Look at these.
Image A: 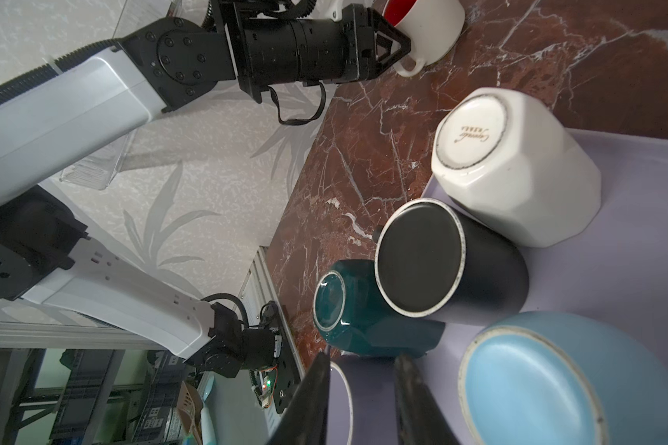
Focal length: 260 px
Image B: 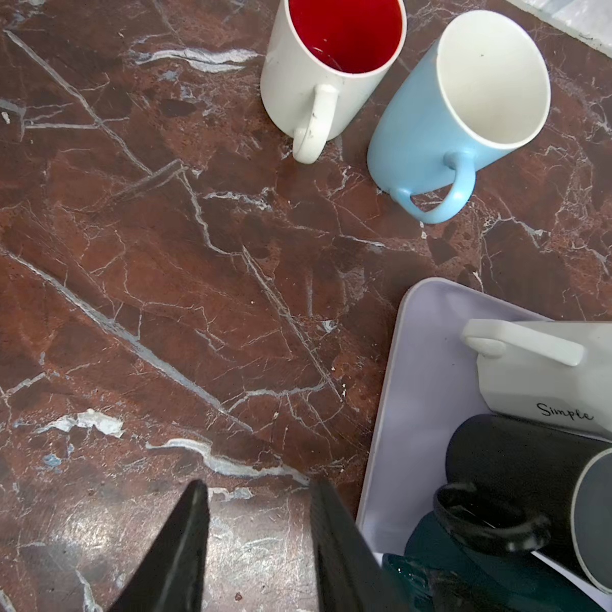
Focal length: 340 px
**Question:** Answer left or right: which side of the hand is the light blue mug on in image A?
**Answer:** right

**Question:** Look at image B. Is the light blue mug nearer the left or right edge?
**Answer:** right

